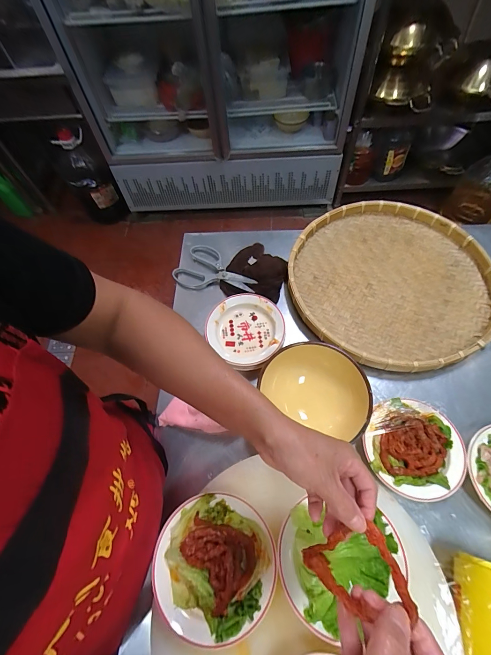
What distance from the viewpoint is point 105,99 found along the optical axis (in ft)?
3.237

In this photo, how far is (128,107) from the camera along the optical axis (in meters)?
1.038

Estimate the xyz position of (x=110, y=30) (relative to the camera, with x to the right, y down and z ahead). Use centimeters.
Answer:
(-29.4, -64.8, 66.2)

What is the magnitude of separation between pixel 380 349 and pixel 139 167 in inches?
46.77

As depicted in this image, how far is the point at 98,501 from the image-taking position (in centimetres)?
25.0

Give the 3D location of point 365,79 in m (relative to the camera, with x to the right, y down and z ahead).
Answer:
(0.463, -0.953, 1.169)

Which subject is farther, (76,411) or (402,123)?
(402,123)

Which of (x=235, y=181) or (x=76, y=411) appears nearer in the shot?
(x=76, y=411)

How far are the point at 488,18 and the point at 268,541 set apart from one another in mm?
1833

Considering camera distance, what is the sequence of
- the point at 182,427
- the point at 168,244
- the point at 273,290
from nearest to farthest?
the point at 182,427 < the point at 273,290 < the point at 168,244

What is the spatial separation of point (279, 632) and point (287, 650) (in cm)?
1.7

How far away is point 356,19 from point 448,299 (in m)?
1.082

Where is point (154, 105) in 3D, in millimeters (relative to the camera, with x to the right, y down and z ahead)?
(-317, -771, 1055)

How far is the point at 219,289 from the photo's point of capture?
2.291 feet

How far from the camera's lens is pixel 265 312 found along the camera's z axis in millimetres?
618

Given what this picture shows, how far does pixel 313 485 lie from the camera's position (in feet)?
0.943

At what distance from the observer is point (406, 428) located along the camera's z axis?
20.05 inches

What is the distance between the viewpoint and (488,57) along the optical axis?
1073mm

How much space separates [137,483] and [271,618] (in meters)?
0.243

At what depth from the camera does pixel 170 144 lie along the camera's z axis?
121.8cm

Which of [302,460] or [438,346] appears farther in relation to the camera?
[438,346]

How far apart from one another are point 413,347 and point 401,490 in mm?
263

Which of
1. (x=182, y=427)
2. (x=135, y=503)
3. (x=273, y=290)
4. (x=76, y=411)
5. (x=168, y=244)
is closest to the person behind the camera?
(x=76, y=411)
